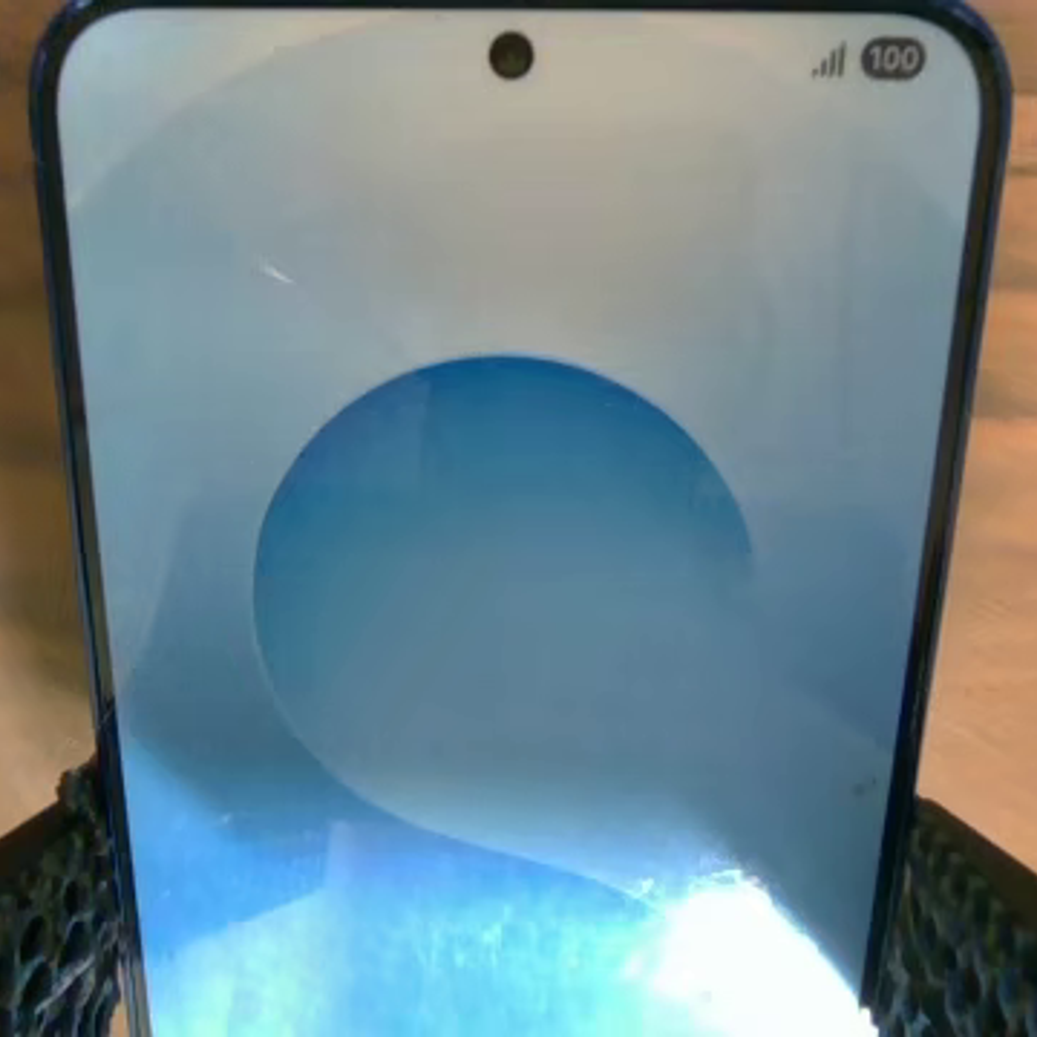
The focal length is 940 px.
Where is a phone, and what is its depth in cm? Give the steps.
Location: (519, 272)
Opposite edges: (76, 518), (952, 518)
Size in pixels = 952 - 76 = 876 px
True size: about 7.8 cm
Distance = focal length * true size / size in pixels = 940 * 7.8 / 876 = 8.4 cm
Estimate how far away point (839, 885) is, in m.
0.091
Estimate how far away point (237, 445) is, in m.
0.081
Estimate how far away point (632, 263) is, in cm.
7.7
